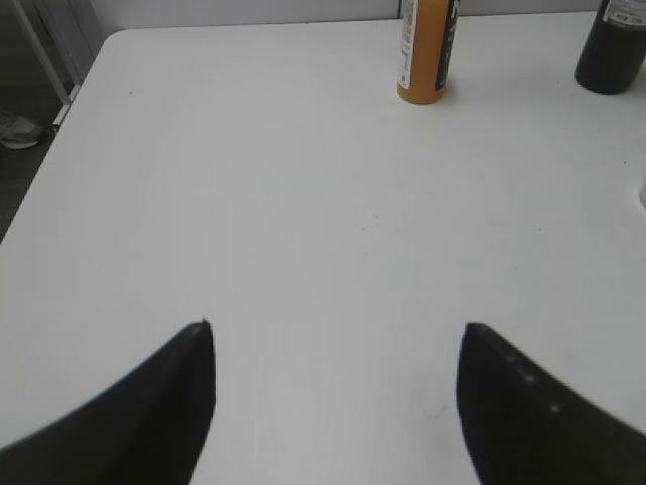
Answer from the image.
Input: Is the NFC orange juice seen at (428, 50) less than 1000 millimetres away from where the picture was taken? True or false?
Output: True.
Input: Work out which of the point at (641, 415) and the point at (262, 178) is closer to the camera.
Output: The point at (641, 415).
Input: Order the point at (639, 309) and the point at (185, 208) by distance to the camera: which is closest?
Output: The point at (639, 309).
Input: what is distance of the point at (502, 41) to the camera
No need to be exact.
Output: 606 millimetres.
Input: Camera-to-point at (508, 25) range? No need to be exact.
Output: 629 millimetres.
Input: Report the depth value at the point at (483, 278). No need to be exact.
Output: 381 millimetres.
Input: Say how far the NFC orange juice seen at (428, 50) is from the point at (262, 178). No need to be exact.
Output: 205 millimetres.
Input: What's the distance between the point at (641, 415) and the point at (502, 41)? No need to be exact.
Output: 451 millimetres.
